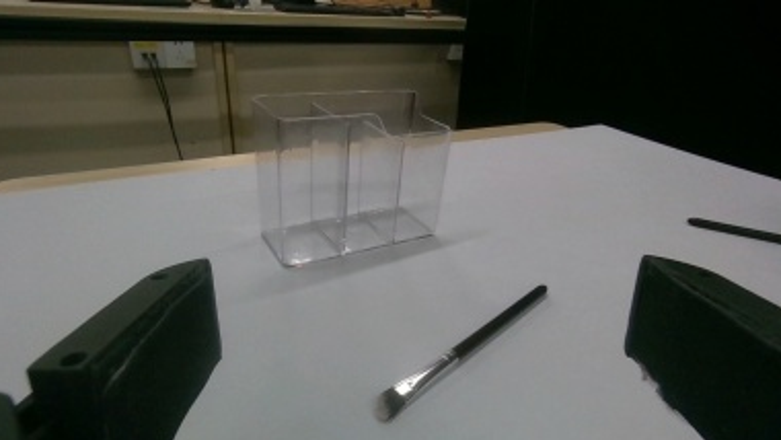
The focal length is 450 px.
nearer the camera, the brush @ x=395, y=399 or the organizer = The brush.
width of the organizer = 13.0 cm.
